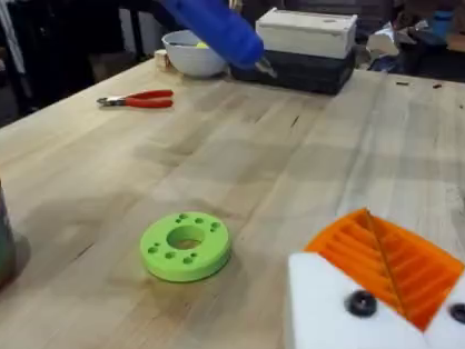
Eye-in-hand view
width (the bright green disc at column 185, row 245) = 8.5 centimeters.
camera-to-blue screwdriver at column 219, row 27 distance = 37.7 centimeters.
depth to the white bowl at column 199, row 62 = 80.7 centimeters.
